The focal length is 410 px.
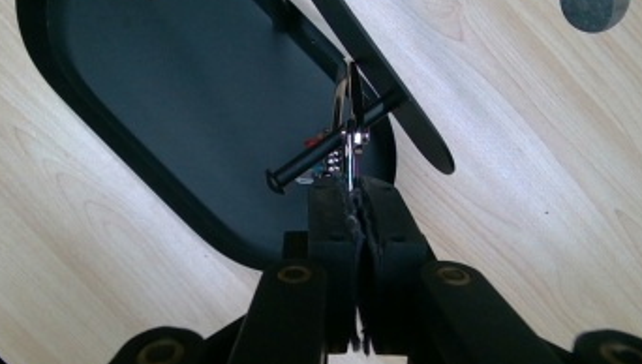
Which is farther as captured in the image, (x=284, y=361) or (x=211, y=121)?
(x=211, y=121)

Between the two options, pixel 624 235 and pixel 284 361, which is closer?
pixel 284 361

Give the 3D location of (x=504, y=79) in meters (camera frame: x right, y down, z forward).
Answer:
(0.134, -0.075, 0.303)

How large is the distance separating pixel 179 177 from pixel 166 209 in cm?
2.6

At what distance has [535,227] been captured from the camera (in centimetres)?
30.8

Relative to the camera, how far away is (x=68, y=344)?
31.0cm

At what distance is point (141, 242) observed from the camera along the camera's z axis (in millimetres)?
306

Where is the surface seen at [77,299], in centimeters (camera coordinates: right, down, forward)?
(-18.9, 9.1, 30.9)

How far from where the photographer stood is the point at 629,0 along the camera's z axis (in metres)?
0.300

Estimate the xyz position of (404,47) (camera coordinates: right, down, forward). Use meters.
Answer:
(0.061, -0.098, 0.302)

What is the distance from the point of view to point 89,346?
310 millimetres

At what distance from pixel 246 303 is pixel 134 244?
0.097 metres

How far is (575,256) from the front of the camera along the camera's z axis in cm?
30.9

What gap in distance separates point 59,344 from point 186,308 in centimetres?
10.6

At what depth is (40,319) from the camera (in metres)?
0.309

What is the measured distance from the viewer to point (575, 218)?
0.308 meters

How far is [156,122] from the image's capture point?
30.2cm

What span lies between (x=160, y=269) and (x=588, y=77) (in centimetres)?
35.0

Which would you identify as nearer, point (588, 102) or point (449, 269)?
point (449, 269)

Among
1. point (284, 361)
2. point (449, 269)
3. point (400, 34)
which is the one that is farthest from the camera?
point (400, 34)

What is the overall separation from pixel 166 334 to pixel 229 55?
269 mm

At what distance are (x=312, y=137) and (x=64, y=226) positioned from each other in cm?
20.1

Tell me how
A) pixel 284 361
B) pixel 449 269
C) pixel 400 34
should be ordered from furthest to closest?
pixel 400 34, pixel 449 269, pixel 284 361
